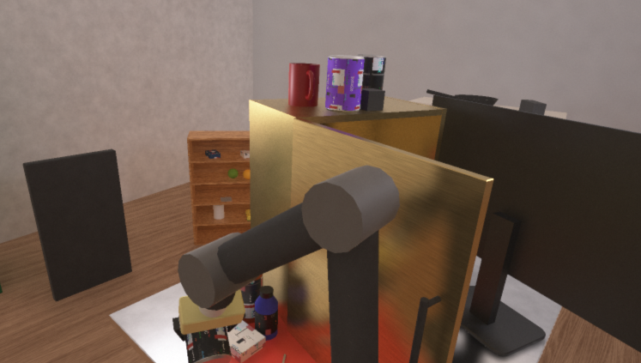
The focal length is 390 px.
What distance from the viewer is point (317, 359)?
0.789 metres

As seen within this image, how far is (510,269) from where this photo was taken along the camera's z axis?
89.0 cm

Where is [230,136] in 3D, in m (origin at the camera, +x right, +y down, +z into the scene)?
(-0.544, -0.274, 2.326)

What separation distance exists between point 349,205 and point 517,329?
2.513 feet

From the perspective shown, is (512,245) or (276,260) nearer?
(276,260)

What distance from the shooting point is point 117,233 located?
6.577 ft

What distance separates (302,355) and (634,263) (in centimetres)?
63.4

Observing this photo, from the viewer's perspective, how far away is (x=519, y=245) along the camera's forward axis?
863mm

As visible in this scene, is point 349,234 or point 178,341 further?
point 178,341

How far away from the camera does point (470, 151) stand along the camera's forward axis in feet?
3.124

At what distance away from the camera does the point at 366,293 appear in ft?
1.424

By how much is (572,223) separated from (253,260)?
63.6 cm

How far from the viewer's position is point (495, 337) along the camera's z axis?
89.0 cm

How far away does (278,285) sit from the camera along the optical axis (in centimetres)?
90.5

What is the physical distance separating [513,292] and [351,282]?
851 mm

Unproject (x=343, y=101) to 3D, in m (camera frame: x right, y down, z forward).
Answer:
(0.046, -0.162, 0.794)

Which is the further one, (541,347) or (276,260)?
(541,347)
